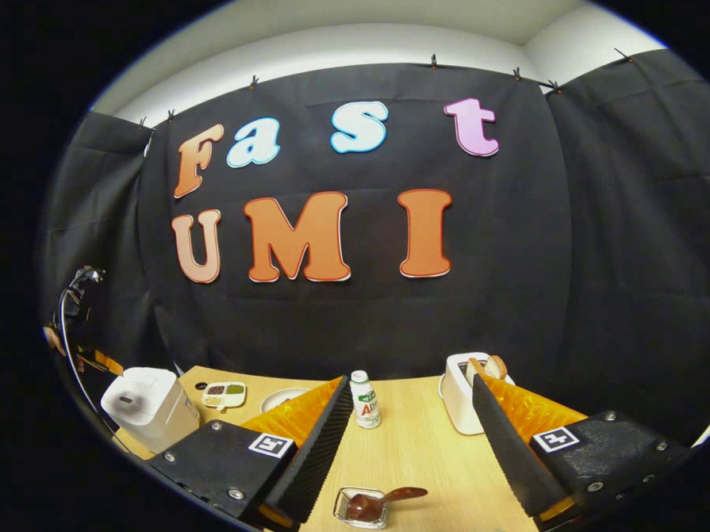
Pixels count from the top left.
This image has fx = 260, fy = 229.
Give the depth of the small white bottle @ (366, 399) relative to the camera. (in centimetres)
Depth: 51.3 cm.
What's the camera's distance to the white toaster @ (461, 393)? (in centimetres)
42.4 cm.
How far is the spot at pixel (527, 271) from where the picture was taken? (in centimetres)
Depth: 71.5 cm.
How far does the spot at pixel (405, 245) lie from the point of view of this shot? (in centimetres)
Depth: 77.3 cm.
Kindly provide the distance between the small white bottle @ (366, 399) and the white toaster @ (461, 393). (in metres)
Straight line: 0.219 m.
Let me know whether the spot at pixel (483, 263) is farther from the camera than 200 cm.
no
